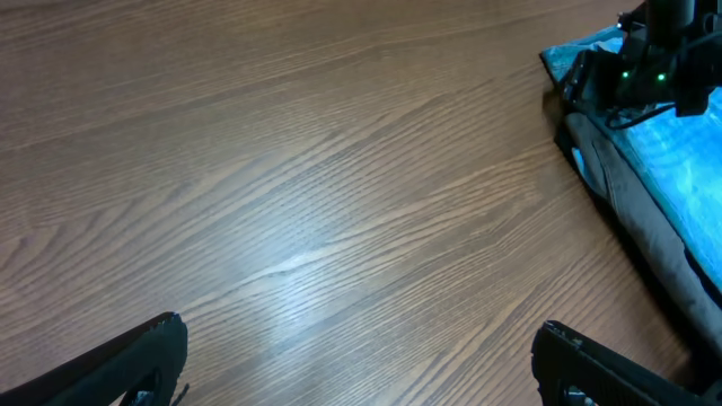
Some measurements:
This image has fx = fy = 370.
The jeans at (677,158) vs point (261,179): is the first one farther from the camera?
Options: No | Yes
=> Yes
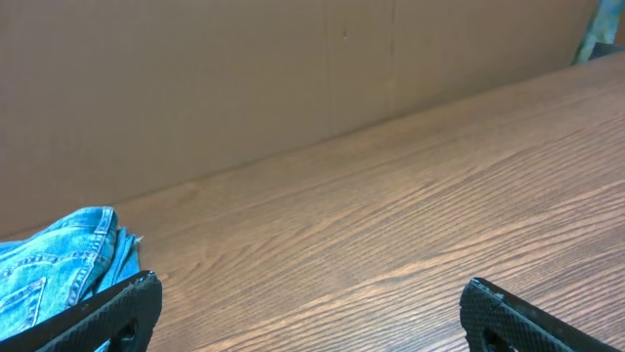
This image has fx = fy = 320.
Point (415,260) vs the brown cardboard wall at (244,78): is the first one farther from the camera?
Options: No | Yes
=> No
